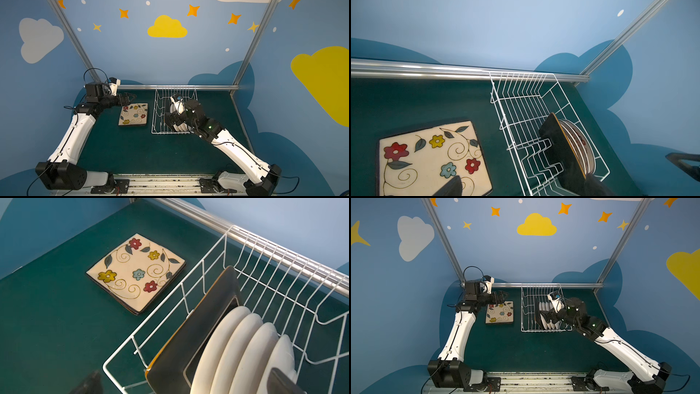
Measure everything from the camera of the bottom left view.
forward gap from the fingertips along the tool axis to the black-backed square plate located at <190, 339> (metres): 0.112
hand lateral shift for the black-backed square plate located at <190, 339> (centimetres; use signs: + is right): 1.4
